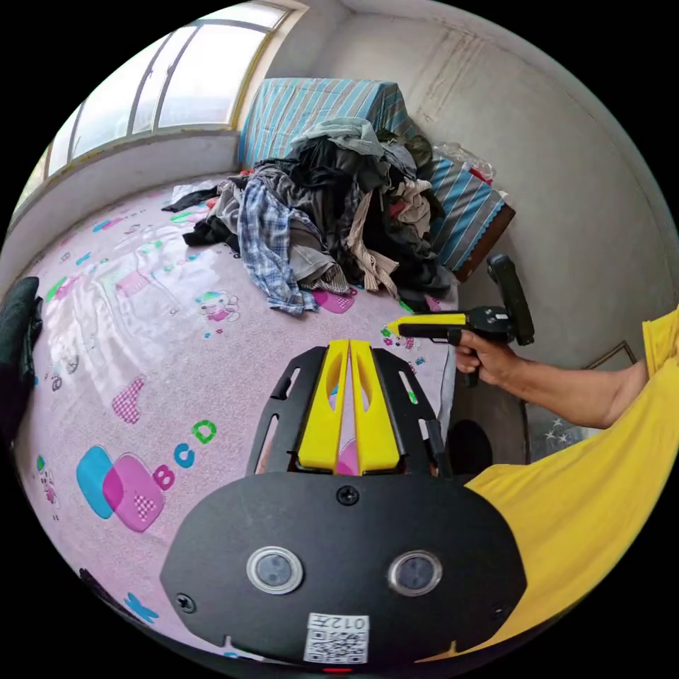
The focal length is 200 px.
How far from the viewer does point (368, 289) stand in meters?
0.66

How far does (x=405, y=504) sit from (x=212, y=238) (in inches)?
32.95

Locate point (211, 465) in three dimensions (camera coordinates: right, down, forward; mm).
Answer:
(-208, 190, 239)

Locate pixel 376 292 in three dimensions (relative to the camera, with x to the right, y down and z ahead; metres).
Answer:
(0.123, -0.188, 0.681)

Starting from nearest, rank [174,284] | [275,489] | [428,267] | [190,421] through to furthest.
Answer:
[275,489] → [190,421] → [174,284] → [428,267]

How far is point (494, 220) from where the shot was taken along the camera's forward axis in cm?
78.9

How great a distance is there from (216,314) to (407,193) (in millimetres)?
881

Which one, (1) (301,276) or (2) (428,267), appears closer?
(1) (301,276)

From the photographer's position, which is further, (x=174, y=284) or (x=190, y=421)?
(x=174, y=284)

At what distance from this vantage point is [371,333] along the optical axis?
21.50 inches

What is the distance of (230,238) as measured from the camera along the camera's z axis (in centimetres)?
56.3

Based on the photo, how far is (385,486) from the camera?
0.05 meters

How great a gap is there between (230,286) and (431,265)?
0.79 m

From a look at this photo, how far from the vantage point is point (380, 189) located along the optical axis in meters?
0.64

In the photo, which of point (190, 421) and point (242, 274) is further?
point (242, 274)

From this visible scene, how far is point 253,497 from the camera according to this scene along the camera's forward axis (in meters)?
0.04

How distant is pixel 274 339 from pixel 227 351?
108 millimetres

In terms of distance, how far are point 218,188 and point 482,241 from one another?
5.247ft

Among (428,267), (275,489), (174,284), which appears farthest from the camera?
(428,267)

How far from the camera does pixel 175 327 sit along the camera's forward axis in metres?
0.35

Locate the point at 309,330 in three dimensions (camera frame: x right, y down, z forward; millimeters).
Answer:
(-79, -36, 479)

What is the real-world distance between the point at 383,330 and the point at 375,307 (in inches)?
4.01

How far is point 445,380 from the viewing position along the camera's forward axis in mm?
526
